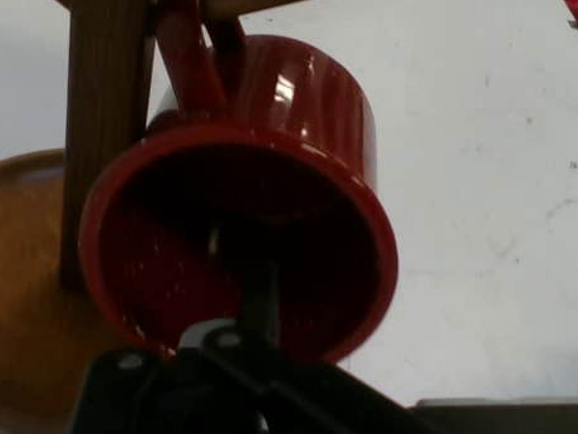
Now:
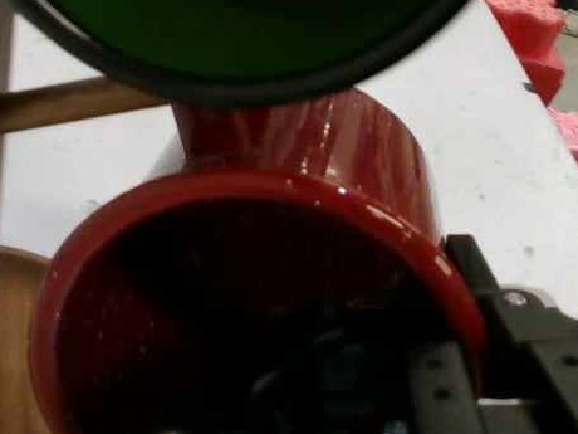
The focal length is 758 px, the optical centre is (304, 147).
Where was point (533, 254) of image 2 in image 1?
[576, 170]
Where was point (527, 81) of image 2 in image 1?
[572, 19]
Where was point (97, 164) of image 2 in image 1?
hidden
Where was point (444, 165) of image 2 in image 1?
[494, 94]
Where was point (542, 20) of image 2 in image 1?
out of view
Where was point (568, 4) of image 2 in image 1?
out of view
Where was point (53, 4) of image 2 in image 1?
out of view
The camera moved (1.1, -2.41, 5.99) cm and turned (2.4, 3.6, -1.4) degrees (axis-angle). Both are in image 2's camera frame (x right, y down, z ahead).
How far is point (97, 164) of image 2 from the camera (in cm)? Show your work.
In image 1: hidden, so can't triangulate
Depth by eye ~ 40.4 cm
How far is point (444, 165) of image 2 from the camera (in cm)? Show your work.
In image 1: (494, 94)
Lens distortion: small
With the camera's turn undone = (494, 94) rotated by (-2.4, -3.6, 1.4) degrees = (445, 130)
Disparity in y = 130 - 165 = -35 px
Pixels from centre = 130 - 147 = -17 px
Depth = (focal length * move down - pixels from centre * move ahead) / disparity = (758 * (-2.41) - (-17) * 5.99) / (-35) = (-1826.78 - (-101.83)) / (-35) = -1724.95 / (-35) = 49.3 cm
